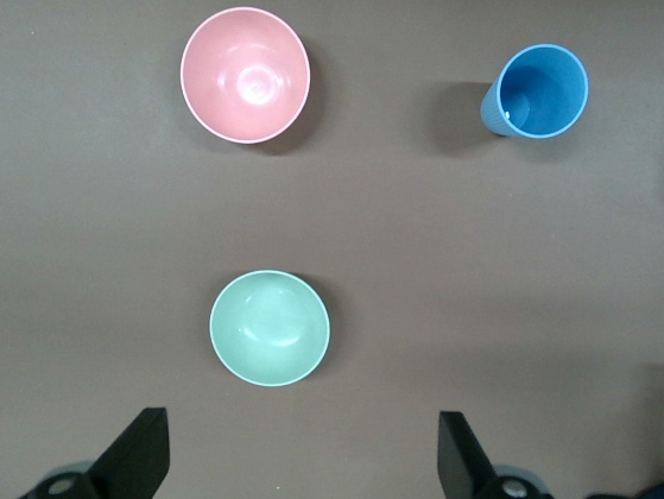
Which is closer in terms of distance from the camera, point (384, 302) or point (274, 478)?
point (384, 302)

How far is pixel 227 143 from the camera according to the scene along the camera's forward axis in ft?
1.771

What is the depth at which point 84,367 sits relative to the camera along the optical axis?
0.589 meters

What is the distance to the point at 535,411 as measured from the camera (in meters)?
0.567

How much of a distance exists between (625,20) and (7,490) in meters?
0.964

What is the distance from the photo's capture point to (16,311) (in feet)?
1.909

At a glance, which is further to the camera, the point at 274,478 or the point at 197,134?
the point at 274,478

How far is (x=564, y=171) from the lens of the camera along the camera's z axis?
0.525 meters

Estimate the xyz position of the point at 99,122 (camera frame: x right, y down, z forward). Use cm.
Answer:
(-27.5, -14.9, 54.4)

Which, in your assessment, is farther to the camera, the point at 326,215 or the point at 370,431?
the point at 370,431

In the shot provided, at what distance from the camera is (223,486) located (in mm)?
604

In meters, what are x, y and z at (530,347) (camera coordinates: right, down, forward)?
(0.242, 0.120, 0.555)

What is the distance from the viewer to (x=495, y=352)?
0.558 meters

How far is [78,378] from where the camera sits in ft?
1.940

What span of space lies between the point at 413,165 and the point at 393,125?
0.052 meters

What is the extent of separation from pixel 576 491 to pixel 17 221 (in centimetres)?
78.3

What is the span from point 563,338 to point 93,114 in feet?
2.044

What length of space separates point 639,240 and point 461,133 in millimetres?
246

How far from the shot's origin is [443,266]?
0.547 meters

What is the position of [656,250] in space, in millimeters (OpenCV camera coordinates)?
(382, 1, 532)

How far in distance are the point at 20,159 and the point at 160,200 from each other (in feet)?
0.580
